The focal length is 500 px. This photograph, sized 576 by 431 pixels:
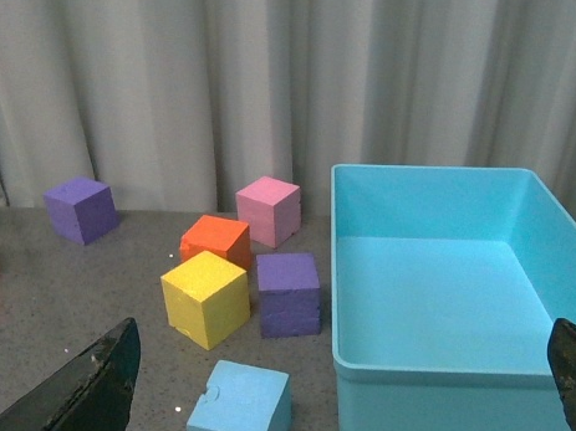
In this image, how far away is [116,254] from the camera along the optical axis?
0.63 metres

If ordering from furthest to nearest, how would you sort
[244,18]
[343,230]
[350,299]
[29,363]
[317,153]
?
1. [317,153]
2. [343,230]
3. [244,18]
4. [350,299]
5. [29,363]

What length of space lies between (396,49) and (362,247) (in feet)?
0.86

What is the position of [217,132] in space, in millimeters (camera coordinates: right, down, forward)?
(-99, -117, 699)

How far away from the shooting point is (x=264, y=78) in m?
0.62

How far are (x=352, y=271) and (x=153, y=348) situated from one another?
0.24 metres

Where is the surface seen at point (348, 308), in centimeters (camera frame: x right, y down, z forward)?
(6.5, 10.0, 52.7)

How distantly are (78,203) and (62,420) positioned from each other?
59.9 cm

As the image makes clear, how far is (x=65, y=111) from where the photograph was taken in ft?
2.15

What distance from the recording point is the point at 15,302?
548 millimetres

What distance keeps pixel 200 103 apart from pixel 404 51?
277 millimetres

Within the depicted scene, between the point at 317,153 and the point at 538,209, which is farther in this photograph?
the point at 317,153

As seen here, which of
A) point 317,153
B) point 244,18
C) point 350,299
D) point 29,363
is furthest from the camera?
point 317,153

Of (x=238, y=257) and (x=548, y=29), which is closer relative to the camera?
(x=238, y=257)

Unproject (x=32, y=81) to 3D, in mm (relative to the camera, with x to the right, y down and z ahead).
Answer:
(-321, -169, 625)

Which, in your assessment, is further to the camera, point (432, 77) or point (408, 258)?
point (432, 77)

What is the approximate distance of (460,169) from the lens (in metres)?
0.60

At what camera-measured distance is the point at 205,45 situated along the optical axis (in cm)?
63.7

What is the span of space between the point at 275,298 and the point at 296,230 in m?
0.21

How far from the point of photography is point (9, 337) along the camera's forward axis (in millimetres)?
501

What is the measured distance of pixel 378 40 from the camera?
611mm

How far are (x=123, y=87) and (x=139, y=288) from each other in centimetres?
26.6

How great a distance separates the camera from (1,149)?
0.70 meters
